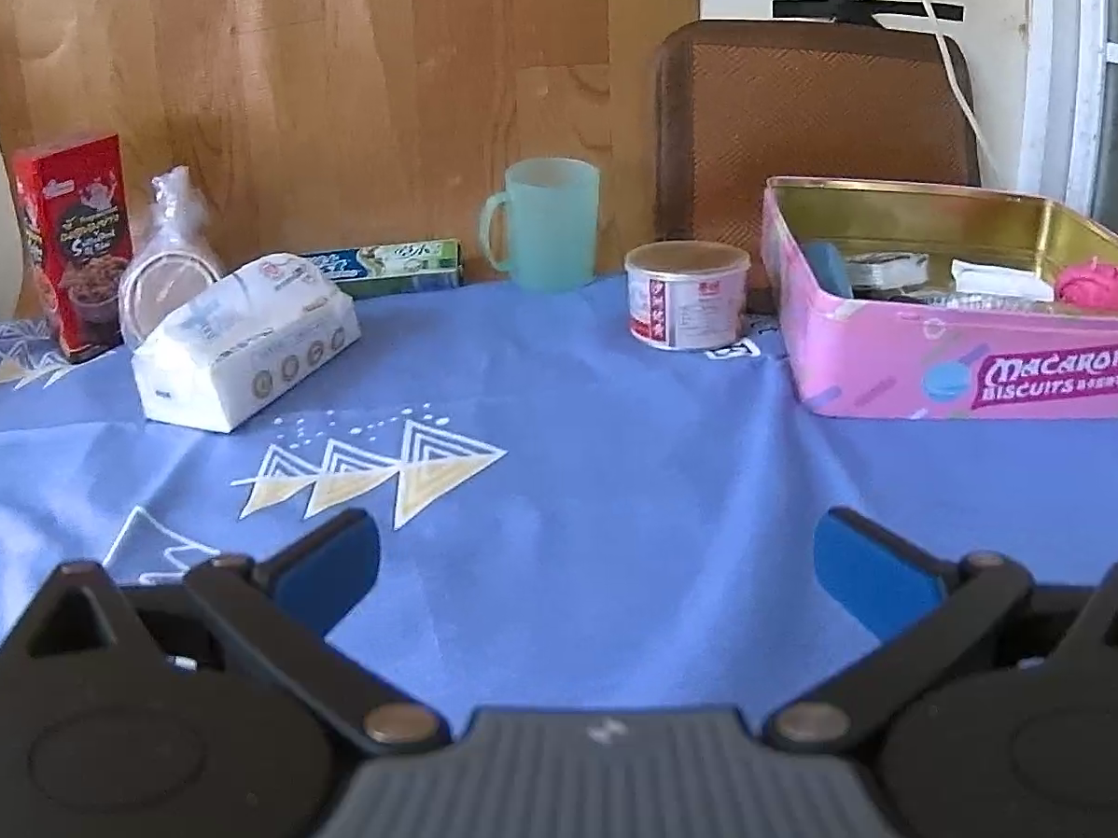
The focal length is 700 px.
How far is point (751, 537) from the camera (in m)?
0.29
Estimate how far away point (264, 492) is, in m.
0.33
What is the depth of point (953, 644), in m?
0.07
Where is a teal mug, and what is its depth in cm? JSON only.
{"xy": [550, 198], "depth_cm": 56.4}
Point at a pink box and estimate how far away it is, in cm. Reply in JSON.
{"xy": [860, 357], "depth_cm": 36.3}
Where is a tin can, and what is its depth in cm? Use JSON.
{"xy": [684, 286], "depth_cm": 45.1}
